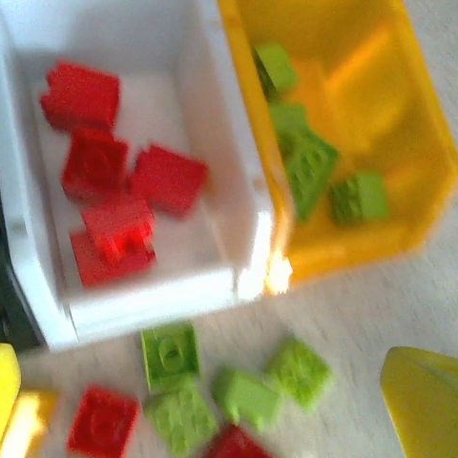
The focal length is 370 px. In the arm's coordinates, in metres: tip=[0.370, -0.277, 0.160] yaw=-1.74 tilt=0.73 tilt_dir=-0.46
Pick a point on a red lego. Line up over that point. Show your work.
Red lego: at (108, 414)
Spot straight below the gripper: (146, 334)
Gap right in the picture ≈ -0.019 m
Gap up in the picture ≈ -0.042 m
Picture right, in the arm's axes = (cos(yaw), sin(yaw)) = (cos(-1.74), sin(-1.74)) = (-0.168, -0.986)
Picture up, in the arm's axes = (-sin(yaw), cos(yaw)) = (0.986, -0.168)
Move = gap right × picture right + gap up × picture up = -0.019 × (-0.168, -0.986) + (-0.042) × (0.986, -0.168) = (-0.038, 0.026) m
Target = tip + move = (0.370, -0.277) + (-0.038, 0.026) = (0.332, -0.251) m
Distance to move = √((-0.038)² + 0.026²) = 0.046 m
Already lined up (within 0.02 m)? 0.046 ≥ 0.02, so no
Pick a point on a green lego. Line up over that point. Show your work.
Green lego: at (169, 345)
Spot straight below the gripper: (146, 334)
Gap right in the picture ≈ 0.013 m
Gap up in the picture ≈ -0.006 m
Picture right, in the arm's axes = (cos(yaw), sin(yaw)) = (cos(-1.74), sin(-1.74)) = (-0.168, -0.986)
Picture up, in the arm's axes = (-sin(yaw), cos(yaw)) = (0.986, -0.168)
Move = gap right × picture right + gap up × picture up = 0.013 × (-0.168, -0.986) + (-0.006) × (0.986, -0.168) = (-0.008, -0.012) m
Target = tip + move = (0.370, -0.277) + (-0.008, -0.012) = (0.362, -0.289) m
Distance to move = √((-0.008)² + (-0.012)²) = 0.014 m
Already lined up (within 0.02 m)? 0.014 < 0.02, so yes
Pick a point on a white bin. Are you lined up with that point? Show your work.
White bin: at (167, 50)
Spot straight below the gripper: (146, 334)
Gap right in the picture ≈ 0.007 m
Gap up in the picture ≈ 0.181 m
Picture right, in the arm's axes = (cos(yaw), sin(yaw)) = (cos(-1.74), sin(-1.74)) = (-0.168, -0.986)
Picture up, in the arm's axes = (-sin(yaw), cos(yaw)) = (0.986, -0.168)
Move = gap right × picture right + gap up × picture up = 0.007 × (-0.168, -0.986) + 0.181 × (0.986, -0.168) = (0.177, -0.037) m
Target = tip + move = (0.370, -0.277) + (0.177, -0.037) = (0.547, -0.314) m
Distance to move = √(0.177² + (-0.037)²) = 0.181 m
Lined up (within 0.02 m)? 0.181 ≥ 0.02, so no
